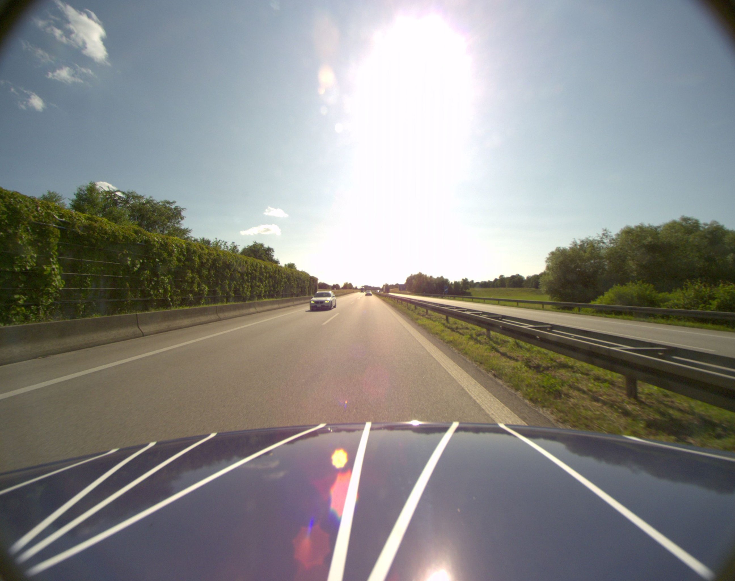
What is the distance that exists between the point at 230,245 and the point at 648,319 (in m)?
76.3

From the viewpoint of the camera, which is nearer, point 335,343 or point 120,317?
point 335,343

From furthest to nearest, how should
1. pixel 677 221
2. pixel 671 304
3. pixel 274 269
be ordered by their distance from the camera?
pixel 677 221, pixel 274 269, pixel 671 304

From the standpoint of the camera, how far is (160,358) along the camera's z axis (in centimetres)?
684

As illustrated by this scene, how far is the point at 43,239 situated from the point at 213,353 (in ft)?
23.1

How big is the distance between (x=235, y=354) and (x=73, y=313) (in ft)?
24.1

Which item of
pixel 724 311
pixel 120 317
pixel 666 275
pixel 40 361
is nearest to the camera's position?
pixel 40 361

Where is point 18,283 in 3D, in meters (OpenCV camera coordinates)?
(-10.41, -0.30, 7.67)

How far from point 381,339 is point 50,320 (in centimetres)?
1092

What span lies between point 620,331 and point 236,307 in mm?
20007

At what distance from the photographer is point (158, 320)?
1057 cm

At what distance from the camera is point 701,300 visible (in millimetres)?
14445

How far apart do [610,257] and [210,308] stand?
48960 millimetres

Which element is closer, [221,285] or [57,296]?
[57,296]

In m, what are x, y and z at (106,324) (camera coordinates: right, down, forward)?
(-8.66, 1.01, 8.52)

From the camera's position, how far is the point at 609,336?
30.5ft

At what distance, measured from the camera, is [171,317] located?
11272 millimetres

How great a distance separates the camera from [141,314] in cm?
1188

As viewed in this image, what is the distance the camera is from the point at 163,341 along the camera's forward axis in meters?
9.32

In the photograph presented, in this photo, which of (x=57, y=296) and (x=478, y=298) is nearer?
(x=57, y=296)

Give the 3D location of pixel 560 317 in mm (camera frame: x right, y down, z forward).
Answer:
(12461, 1530, 16777)

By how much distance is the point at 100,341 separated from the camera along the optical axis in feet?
26.9

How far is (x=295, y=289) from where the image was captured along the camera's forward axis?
35990 millimetres
